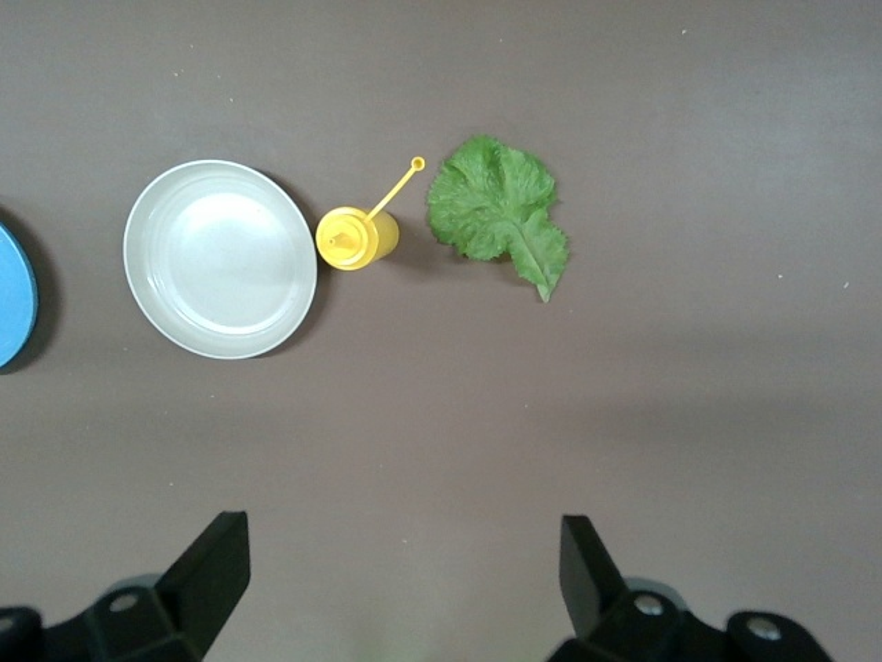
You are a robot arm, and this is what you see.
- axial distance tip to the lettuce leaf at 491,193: 37 centimetres
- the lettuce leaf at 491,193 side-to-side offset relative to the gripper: 6 centimetres right
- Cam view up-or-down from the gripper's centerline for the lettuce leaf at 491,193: Up
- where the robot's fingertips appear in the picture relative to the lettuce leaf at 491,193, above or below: Below
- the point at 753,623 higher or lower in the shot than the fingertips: Lower
